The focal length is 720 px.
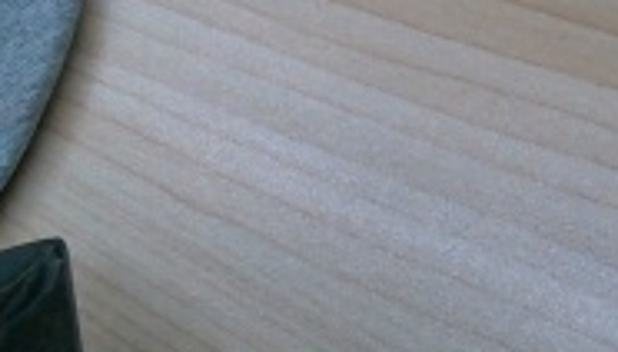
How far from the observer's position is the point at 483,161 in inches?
4.28

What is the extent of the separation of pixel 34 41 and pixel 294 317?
0.067 m

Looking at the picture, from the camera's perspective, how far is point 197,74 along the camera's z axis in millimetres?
121

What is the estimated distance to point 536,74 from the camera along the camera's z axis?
0.116 metres

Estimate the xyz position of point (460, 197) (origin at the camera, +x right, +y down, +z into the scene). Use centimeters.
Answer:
(2.3, 0.3, 10.6)

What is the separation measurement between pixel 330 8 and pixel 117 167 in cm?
4.5

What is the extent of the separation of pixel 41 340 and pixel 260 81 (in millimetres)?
58

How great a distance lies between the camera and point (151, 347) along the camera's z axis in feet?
0.324

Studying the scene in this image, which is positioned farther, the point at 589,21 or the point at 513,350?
the point at 589,21

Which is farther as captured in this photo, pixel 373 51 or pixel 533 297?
pixel 373 51

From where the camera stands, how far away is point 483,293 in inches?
3.87

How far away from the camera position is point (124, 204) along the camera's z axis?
0.360 feet

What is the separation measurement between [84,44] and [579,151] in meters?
0.083

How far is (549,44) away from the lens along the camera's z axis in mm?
119

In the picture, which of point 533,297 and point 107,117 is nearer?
point 533,297

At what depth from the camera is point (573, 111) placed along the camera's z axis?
0.112 meters

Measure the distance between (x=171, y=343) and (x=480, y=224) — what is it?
0.152ft

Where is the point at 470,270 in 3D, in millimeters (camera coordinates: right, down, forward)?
(23, 13, 100)

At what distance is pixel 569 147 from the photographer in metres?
0.109

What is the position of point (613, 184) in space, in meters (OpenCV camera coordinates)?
(0.046, 0.001, 0.105)
